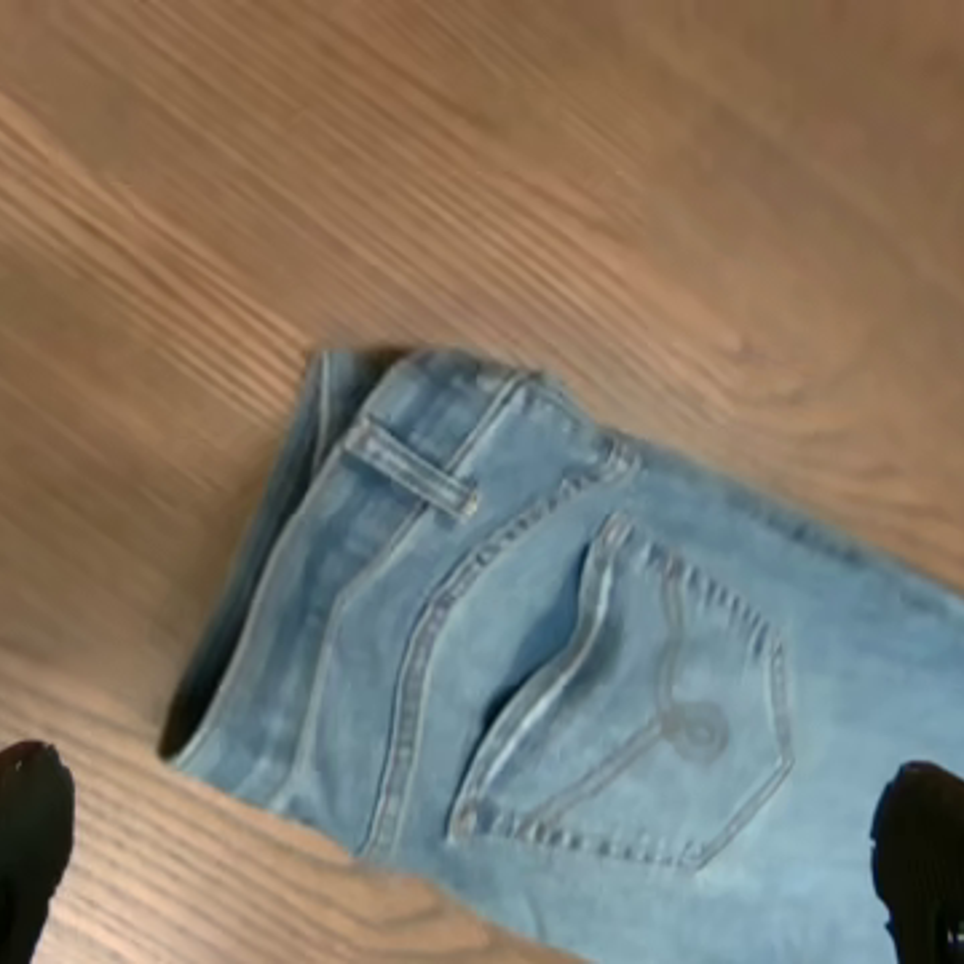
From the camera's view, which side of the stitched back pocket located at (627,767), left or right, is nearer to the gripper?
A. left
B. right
A. left
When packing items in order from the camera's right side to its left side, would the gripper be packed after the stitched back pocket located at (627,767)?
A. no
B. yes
B. yes
